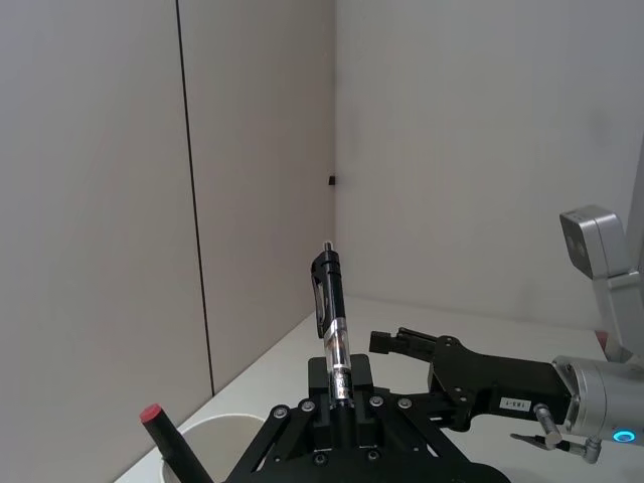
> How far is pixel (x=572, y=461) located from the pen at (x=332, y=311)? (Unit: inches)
About 17.8 inches.
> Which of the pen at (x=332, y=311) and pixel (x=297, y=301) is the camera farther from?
Pixel (x=297, y=301).
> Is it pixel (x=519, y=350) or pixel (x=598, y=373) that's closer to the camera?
Pixel (x=598, y=373).
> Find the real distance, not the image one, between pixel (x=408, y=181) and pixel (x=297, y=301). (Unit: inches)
About 12.3 inches.
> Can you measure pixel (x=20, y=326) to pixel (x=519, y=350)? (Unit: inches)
About 26.7 inches.
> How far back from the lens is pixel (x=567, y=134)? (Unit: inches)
About 25.7 inches.
